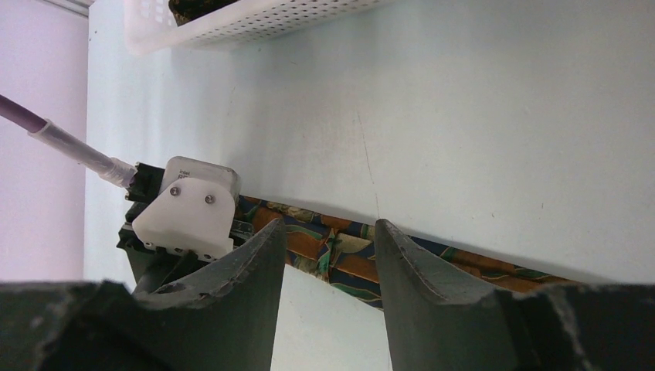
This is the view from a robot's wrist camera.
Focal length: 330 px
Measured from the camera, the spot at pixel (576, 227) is 8in away.
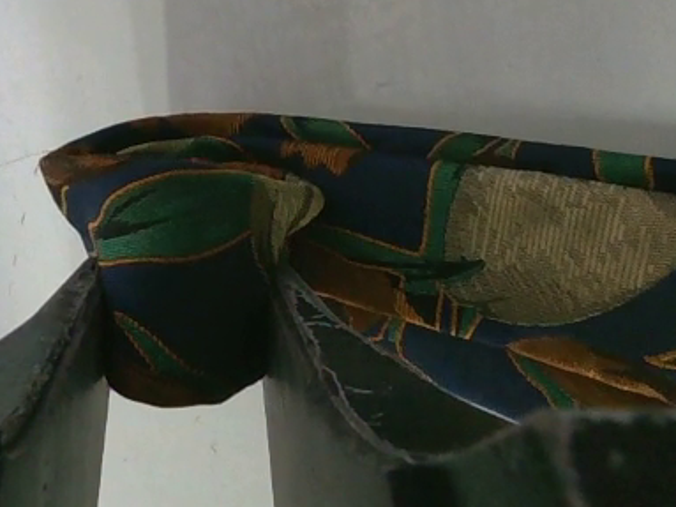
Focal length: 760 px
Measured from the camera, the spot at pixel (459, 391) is 6in away.
